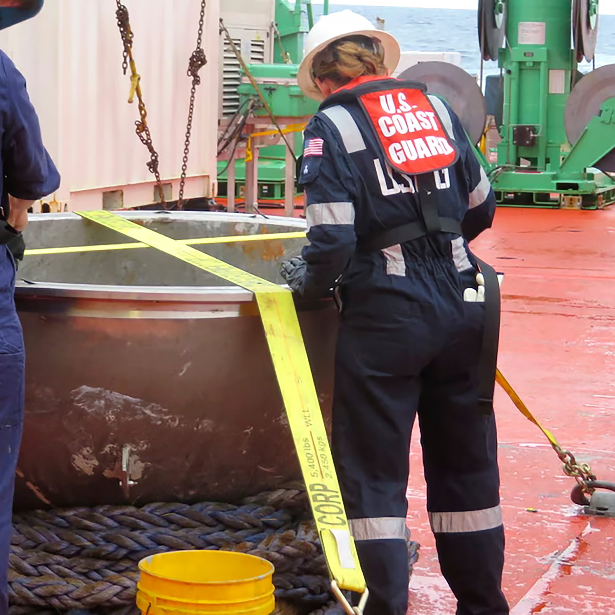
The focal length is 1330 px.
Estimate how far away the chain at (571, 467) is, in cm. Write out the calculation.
Opposite edges: (553, 440), (581, 495)
True span ≈ 23.0 cm
Apparent span = √((581 − 553)² + (495 − 440)²) = 62 px
Depth = focal length × true span ÷ apparent span = 1330 × 23.0 ÷ 62 = 493.4 cm
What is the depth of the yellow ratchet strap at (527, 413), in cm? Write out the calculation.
Opposite edges: (495, 373), (556, 448)
True span ≈ 32.2 cm
Apparent span = √((556 − 495)² + (448 − 373)²) = 97 px
Depth = focal length × true span ÷ apparent span = 1330 × 32.2 ÷ 97 = 441.5 cm
